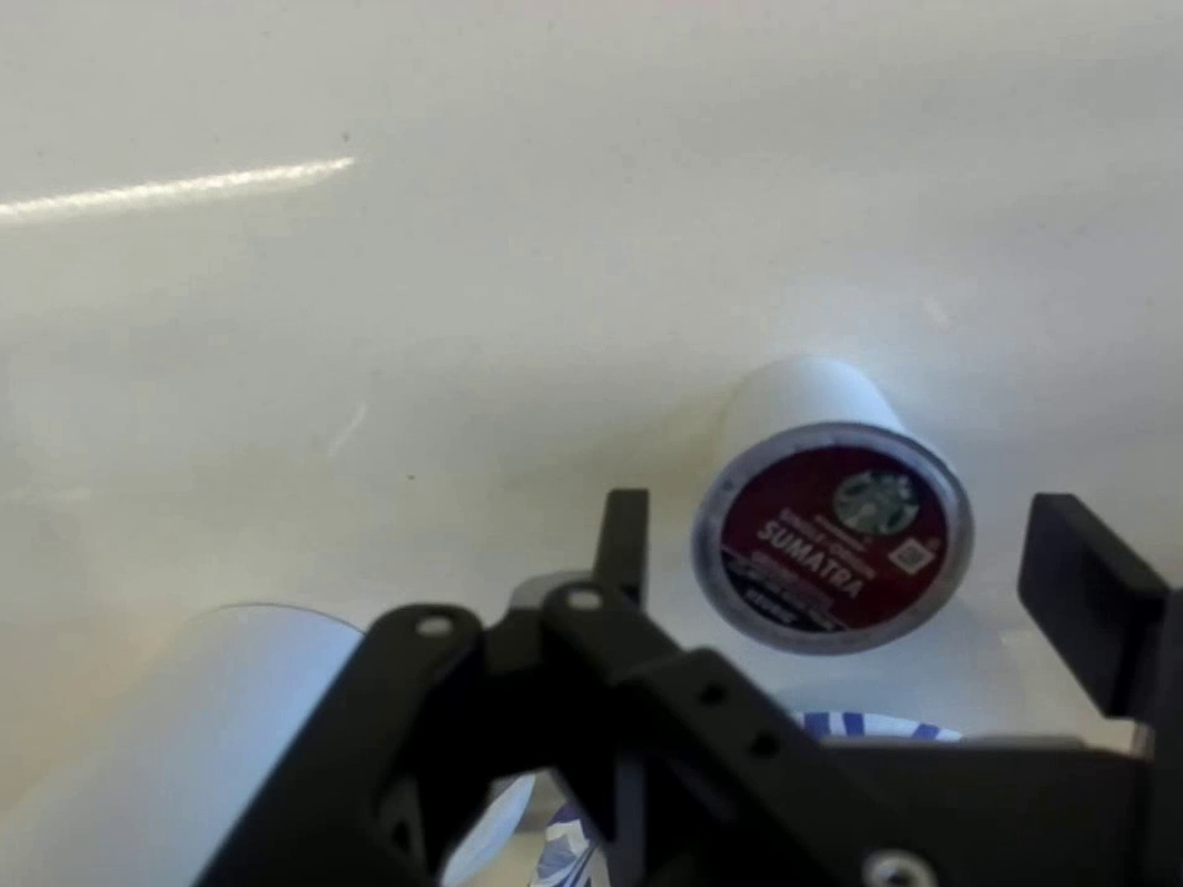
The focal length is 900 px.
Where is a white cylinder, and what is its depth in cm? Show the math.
Pixel: (834, 521)
Edges: (718, 609), (909, 432)
Apparent span = √((909 − 718)² + (609 − 432)²) = 260 px
Physical span ≈ 4.7 cm
Distance = focal length × physical span ÷ apparent span = 900 × 4.7 ÷ 260 = 16.3 cm
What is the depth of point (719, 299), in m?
0.187
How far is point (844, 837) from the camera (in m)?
0.073
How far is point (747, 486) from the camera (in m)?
0.155
